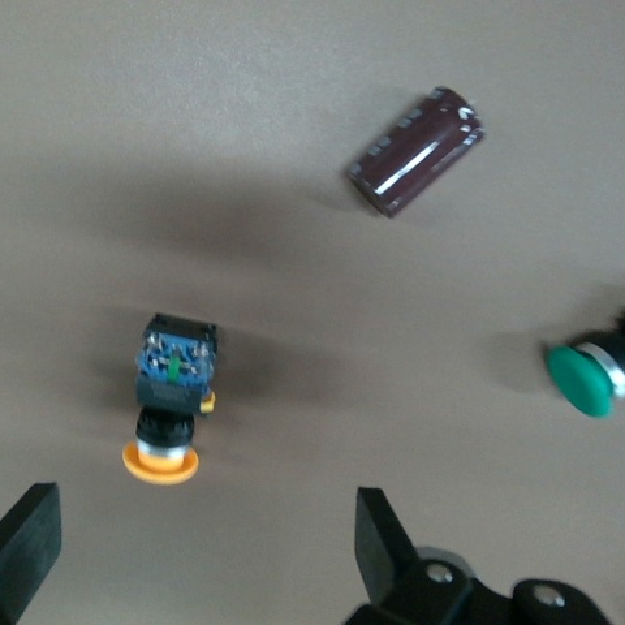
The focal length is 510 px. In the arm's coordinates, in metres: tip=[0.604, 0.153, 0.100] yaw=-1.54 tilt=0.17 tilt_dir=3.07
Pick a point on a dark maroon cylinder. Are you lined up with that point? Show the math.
Dark maroon cylinder: pixel (419, 149)
Going straight down, the gripper lands at: (226, 370)
Offset right in the image: about 0.083 m
Offset up in the image: about 0.110 m
Image right, in the arm's axes = (cos(yaw), sin(yaw)) = (cos(-1.54), sin(-1.54)) = (0.031, -1.000)
Image up, in the arm's axes = (-sin(yaw), cos(yaw)) = (1.000, 0.031)
Move = offset right * image right + offset up * image up = 0.083 * (0.031, -1.000) + 0.110 * (1.000, 0.031) = (0.113, -0.080) m
Target = tip + move = (0.604, 0.153) + (0.113, -0.080) = (0.717, 0.073) m
Length of the move = sqrt(0.113^2 + (-0.080)^2) = 0.138 m
Lined up (within 0.02 m)? 0.138 >= 0.02, so no
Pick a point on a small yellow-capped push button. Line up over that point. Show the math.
Small yellow-capped push button: pixel (171, 393)
Going straight down, the gripper lands at: (226, 370)
Offset right in the image: about -0.025 m
Offset up in the image: about 0.001 m
Image right, in the arm's axes = (cos(yaw), sin(yaw)) = (cos(-1.54), sin(-1.54)) = (0.031, -1.000)
Image up, in the arm's axes = (-sin(yaw), cos(yaw)) = (1.000, 0.031)
Move = offset right * image right + offset up * image up = -0.025 * (0.031, -1.000) + 0.001 * (1.000, 0.031) = (0.000, 0.025) m
Target = tip + move = (0.604, 0.153) + (0.000, 0.025) = (0.604, 0.178) m
Length of the move = sqrt(0.000^2 + 0.025^2) = 0.025 m
Lined up to begin with (within 0.02 m)? 0.025 >= 0.02, so no
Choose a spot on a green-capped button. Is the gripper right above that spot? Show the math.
Green-capped button: pixel (594, 371)
Going straight down, the gripper lands at: (226, 370)
Offset right in the image: about 0.176 m
Offset up in the image: about 0.010 m
Image right, in the arm's axes = (cos(yaw), sin(yaw)) = (cos(-1.54), sin(-1.54)) = (0.031, -1.000)
Image up, in the arm's axes = (-sin(yaw), cos(yaw)) = (1.000, 0.031)
Move = offset right * image right + offset up * image up = 0.176 * (0.031, -1.000) + 0.010 * (1.000, 0.031) = (0.015, -0.176) m
Target = tip + move = (0.604, 0.153) + (0.015, -0.176) = (0.619, -0.023) m
Length of the move = sqrt(0.015^2 + (-0.176)^2) = 0.177 m
Lined up (within 0.02 m)? 0.177 >= 0.02, so no
